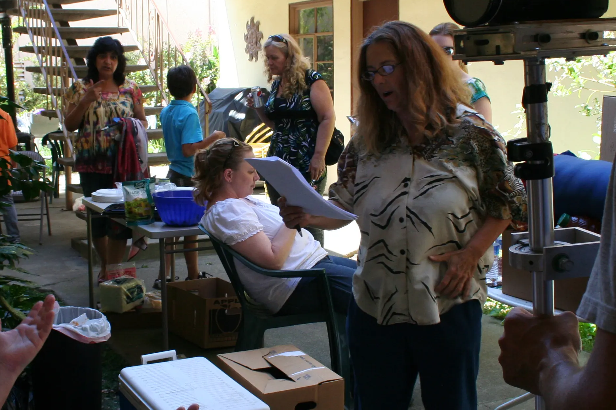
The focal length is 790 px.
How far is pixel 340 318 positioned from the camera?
360 centimetres

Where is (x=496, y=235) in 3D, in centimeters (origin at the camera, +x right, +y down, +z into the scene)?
(57, 9, 242)

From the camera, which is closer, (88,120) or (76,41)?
(88,120)

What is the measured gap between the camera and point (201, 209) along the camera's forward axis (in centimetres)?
413

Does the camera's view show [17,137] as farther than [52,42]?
No

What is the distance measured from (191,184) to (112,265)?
2.73 ft

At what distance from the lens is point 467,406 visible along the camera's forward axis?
243cm

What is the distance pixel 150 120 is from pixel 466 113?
9238 mm

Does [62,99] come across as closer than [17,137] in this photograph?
No

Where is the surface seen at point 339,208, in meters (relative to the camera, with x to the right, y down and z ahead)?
(0.10, 0.01, 2.48)

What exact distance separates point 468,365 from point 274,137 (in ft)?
9.63

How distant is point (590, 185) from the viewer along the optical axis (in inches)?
111

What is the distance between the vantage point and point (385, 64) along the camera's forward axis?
7.88ft

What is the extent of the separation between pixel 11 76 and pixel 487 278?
19.3ft

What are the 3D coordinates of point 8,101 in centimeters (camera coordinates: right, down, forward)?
(-125, -44, 327)

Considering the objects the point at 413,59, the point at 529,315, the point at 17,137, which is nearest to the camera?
the point at 529,315

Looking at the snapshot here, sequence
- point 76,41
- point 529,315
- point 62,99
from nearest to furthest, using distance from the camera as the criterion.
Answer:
point 529,315
point 62,99
point 76,41

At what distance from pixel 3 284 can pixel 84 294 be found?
2.55 metres

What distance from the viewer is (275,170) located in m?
2.46

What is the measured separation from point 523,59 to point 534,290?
1.40 feet

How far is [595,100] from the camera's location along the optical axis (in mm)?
5940

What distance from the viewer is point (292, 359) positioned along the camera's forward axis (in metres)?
3.21

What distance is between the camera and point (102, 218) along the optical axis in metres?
4.94
